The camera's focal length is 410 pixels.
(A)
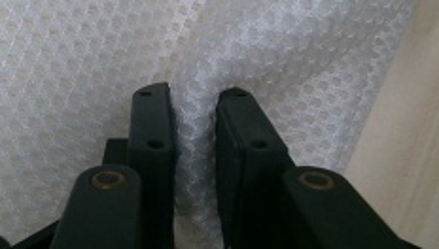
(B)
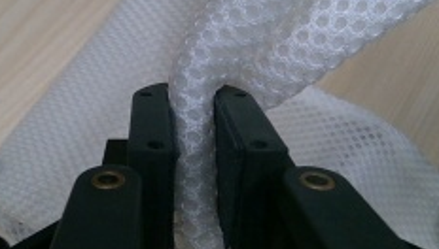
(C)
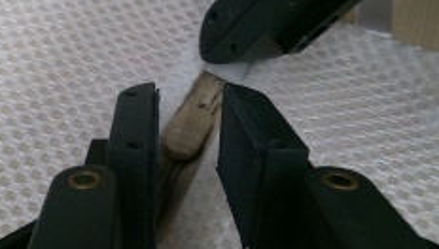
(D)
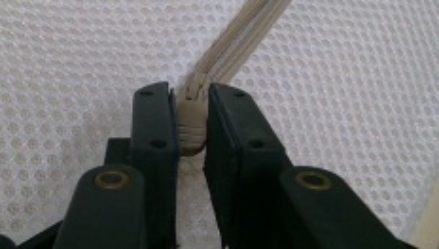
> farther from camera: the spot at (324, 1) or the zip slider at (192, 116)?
the spot at (324, 1)
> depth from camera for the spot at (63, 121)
~12.2 cm
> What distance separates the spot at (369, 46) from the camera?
~15.9 cm
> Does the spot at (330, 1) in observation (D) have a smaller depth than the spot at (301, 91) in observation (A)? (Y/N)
N
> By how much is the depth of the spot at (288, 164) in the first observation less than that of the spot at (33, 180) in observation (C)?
2.4 cm
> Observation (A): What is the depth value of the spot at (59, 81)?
~10.4 cm
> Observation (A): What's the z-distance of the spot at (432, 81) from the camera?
~13.5 cm
